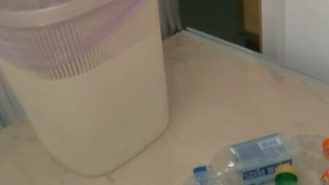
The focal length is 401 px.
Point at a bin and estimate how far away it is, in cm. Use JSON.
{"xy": [85, 82], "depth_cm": 53.8}
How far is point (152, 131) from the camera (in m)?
0.68
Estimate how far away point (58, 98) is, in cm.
53.9
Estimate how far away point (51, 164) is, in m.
0.68
